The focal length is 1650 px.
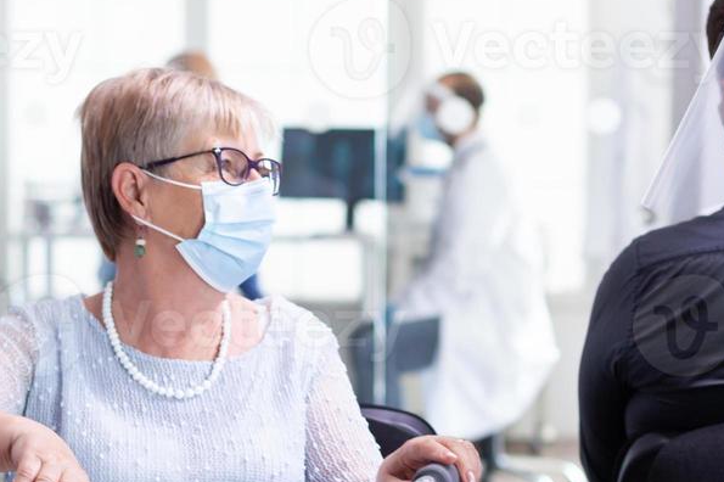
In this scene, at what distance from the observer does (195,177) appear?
6.09 feet

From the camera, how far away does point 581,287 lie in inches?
182

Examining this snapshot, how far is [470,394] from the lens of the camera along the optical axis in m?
4.69

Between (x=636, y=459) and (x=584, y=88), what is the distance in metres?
2.58

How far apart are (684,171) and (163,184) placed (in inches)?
23.3

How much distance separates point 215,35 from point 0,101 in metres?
0.62

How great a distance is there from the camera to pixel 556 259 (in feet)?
15.1

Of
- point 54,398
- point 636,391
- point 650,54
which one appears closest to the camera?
point 54,398

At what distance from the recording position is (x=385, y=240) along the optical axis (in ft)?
15.0

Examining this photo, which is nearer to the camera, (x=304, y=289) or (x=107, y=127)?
(x=107, y=127)

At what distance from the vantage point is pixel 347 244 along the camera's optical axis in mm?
4547

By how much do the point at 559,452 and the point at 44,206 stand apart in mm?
1629

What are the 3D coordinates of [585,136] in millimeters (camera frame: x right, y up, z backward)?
(615, 285, -4548)

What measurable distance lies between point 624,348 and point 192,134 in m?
0.66

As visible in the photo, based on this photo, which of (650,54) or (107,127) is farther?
(650,54)

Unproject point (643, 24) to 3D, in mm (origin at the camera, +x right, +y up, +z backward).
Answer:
(757, 580, -4473)

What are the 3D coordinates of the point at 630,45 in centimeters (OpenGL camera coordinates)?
(73, 53, -449)

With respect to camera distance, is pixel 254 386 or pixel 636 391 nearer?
pixel 254 386

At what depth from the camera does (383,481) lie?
1.72 m

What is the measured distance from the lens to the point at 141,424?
1.79 m

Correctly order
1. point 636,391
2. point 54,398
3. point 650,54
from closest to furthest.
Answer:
point 54,398 → point 636,391 → point 650,54

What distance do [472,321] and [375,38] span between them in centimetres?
83

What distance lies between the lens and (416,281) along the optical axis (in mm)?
4616
